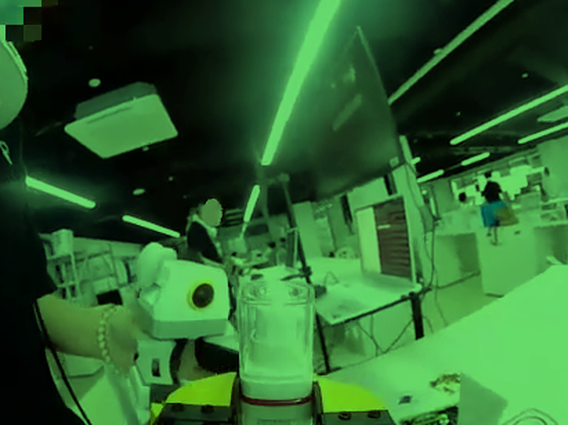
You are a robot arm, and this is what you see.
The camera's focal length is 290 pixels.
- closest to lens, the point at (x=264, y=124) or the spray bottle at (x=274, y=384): The spray bottle at (x=274, y=384).
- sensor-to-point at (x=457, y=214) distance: 10.5 feet.
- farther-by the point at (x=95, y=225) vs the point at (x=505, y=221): 10.1 feet.
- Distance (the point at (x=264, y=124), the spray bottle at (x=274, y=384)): 13.3 feet.
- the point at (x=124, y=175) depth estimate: 13.7 feet.
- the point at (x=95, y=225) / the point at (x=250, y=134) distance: 13.5 feet.
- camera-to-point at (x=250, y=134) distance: 13.5 feet.
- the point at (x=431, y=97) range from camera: 12.3 feet.
